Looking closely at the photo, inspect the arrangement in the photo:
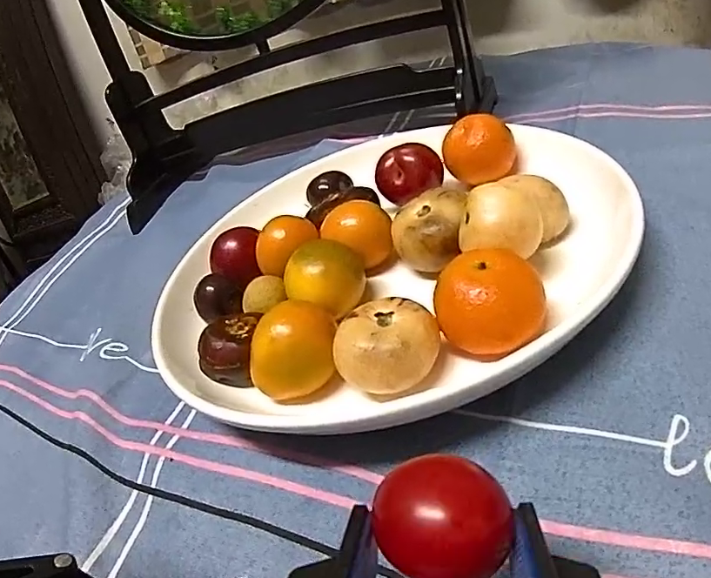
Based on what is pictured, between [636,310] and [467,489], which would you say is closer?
[467,489]

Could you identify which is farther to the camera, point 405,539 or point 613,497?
point 613,497

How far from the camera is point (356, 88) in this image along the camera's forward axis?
0.442 meters

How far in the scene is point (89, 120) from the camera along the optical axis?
1472 mm

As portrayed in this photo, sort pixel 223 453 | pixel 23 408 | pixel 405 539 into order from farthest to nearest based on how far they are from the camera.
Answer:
pixel 23 408 → pixel 223 453 → pixel 405 539

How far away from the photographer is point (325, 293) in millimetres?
240

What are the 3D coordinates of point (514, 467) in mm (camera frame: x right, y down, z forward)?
(54, 60, 170)

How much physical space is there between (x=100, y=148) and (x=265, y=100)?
1273 millimetres

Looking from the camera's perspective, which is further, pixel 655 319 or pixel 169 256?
pixel 169 256

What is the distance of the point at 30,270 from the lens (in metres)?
1.747

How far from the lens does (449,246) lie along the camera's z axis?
0.806ft

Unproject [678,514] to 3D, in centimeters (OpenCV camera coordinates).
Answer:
(9.8, 6.7, 13.0)

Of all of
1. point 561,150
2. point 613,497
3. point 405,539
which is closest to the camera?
point 405,539

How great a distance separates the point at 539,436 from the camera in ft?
0.576

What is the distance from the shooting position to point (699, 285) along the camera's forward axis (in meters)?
0.198

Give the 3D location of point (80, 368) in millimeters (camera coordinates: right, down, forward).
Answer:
(-190, 45, 330)

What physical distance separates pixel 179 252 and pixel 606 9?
868mm

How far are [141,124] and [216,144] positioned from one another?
92mm

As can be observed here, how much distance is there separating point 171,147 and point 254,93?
0.794 m

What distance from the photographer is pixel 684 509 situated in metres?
0.131

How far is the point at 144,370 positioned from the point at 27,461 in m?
0.099

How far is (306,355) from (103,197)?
1.310m

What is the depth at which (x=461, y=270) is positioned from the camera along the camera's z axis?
0.201m
